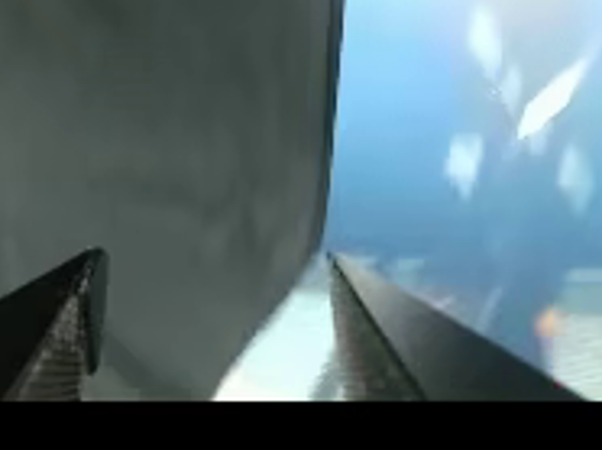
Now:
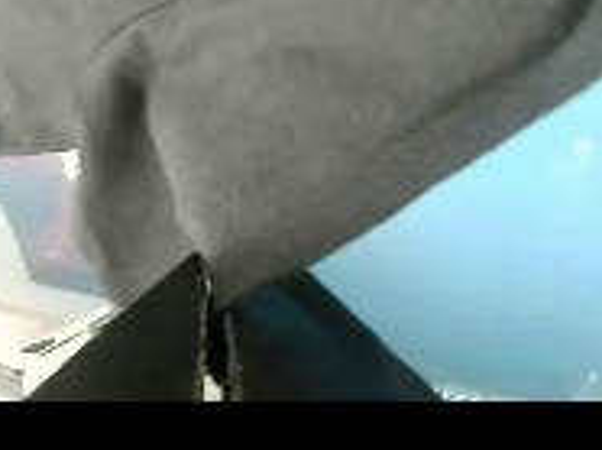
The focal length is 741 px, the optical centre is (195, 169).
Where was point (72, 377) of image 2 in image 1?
on the gripper
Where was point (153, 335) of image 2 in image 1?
on the gripper
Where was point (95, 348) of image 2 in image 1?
on the gripper
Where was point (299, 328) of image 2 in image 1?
on the gripper
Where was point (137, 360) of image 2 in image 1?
on the gripper
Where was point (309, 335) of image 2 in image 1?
on the gripper
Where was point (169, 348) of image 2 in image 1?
on the gripper
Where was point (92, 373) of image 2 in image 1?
on the gripper
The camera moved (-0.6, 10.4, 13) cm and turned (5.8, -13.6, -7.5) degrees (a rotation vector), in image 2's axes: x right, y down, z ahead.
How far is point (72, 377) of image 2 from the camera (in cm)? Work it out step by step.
In image 1: it moves with the camera, so can't triangulate
Depth ~ 10.4 cm
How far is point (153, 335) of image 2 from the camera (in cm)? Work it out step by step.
In image 1: it moves with the camera, so can't triangulate
Depth ~ 11.8 cm
